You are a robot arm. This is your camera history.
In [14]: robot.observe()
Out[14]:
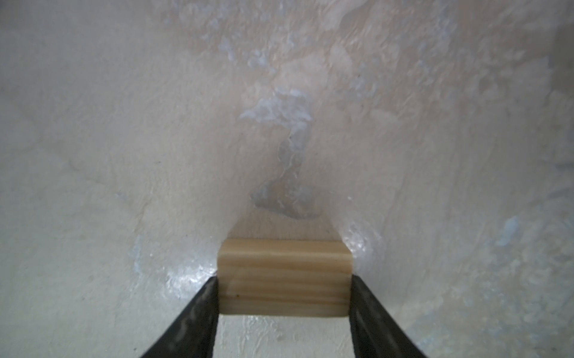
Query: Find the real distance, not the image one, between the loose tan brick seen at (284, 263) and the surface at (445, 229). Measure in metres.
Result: 0.082 meters.
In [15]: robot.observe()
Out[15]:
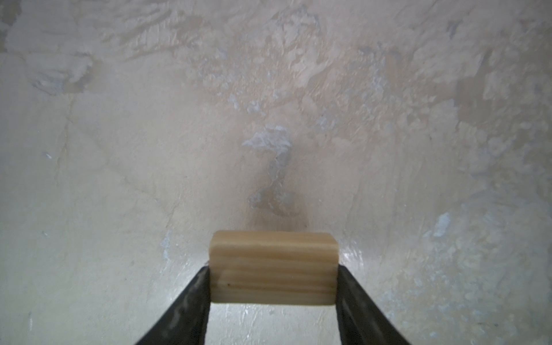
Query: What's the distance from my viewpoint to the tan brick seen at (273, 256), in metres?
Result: 0.089 meters.
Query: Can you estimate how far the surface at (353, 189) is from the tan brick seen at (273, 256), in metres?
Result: 0.072 meters.
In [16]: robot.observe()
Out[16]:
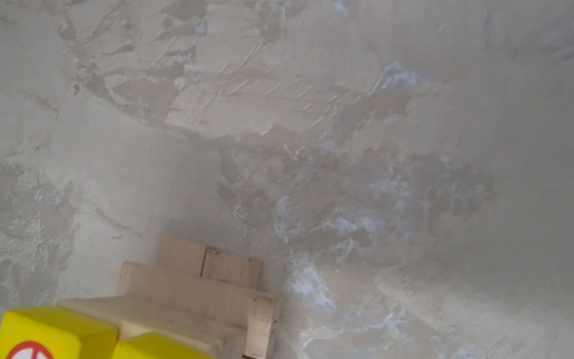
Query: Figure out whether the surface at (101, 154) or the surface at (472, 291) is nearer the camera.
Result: The surface at (472, 291).
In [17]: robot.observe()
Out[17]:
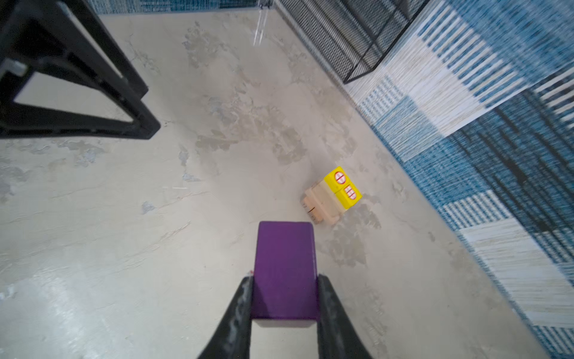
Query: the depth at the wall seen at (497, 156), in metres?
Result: 0.420 meters.
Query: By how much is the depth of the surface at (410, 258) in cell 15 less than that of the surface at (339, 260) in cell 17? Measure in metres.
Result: 0.236 meters.
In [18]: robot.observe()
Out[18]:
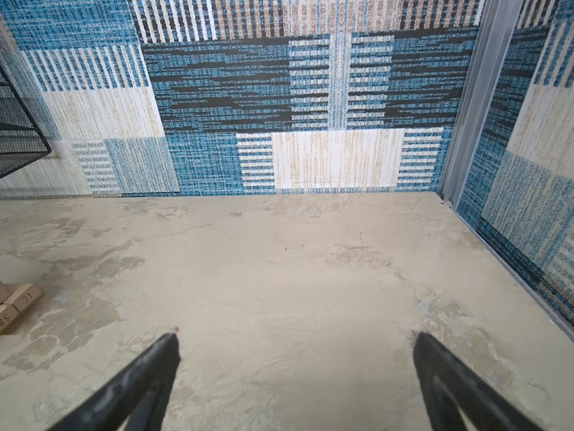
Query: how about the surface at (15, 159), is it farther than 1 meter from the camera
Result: No.
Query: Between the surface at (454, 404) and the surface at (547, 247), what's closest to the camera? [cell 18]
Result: The surface at (454, 404).
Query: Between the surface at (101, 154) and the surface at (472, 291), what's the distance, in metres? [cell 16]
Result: 0.203 meters.
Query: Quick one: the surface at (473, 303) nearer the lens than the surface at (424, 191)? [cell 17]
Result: Yes.
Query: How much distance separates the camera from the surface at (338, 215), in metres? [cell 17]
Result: 0.357 meters.
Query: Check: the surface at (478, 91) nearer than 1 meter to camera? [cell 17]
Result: Yes.
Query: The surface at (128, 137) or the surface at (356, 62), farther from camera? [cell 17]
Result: The surface at (356, 62).
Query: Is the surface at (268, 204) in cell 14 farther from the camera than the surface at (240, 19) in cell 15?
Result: No.
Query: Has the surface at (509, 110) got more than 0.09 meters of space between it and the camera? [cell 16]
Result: Yes.
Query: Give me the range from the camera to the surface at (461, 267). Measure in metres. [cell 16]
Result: 0.170 meters.
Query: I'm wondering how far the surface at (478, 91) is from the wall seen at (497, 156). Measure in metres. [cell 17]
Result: 0.133 meters.
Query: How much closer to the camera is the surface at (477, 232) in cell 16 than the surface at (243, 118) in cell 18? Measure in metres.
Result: 0.291 meters.
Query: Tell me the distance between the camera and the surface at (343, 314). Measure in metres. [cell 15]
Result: 0.083 meters.
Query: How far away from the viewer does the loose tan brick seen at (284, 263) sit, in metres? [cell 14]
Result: 0.089 meters.
